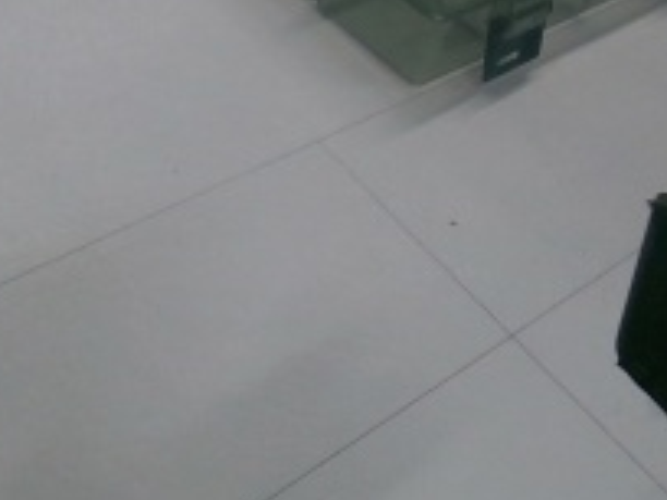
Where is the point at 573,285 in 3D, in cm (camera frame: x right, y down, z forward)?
(7.3, 1.1, 23.3)

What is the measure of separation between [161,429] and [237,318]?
4.0 centimetres

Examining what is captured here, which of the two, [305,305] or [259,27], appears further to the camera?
[259,27]

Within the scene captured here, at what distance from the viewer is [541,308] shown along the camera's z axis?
22.5 centimetres

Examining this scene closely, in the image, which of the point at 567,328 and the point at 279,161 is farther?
the point at 279,161

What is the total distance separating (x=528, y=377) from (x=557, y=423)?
0.58 inches

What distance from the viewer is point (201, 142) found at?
0.243 meters

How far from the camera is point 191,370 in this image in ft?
0.625

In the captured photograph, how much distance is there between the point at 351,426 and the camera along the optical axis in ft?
0.623

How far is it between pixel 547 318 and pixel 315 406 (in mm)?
78

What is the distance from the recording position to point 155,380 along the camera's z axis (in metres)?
0.187

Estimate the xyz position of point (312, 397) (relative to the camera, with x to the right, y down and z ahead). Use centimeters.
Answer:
(-0.6, 4.0, 19.3)

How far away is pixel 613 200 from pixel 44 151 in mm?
194

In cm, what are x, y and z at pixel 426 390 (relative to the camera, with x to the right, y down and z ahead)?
(2.5, 3.9, 20.1)

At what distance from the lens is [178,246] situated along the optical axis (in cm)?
21.5

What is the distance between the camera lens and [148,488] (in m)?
0.169

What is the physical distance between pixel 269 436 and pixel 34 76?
0.526 ft

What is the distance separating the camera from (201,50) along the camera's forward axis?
0.895ft

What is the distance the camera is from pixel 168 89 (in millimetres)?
257

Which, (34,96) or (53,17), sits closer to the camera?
(34,96)

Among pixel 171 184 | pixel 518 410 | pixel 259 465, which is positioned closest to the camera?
pixel 259 465

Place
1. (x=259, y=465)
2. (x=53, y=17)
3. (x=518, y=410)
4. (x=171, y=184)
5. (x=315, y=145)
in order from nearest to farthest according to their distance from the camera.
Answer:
1. (x=259, y=465)
2. (x=518, y=410)
3. (x=171, y=184)
4. (x=315, y=145)
5. (x=53, y=17)

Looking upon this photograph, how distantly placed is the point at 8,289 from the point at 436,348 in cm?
12.5
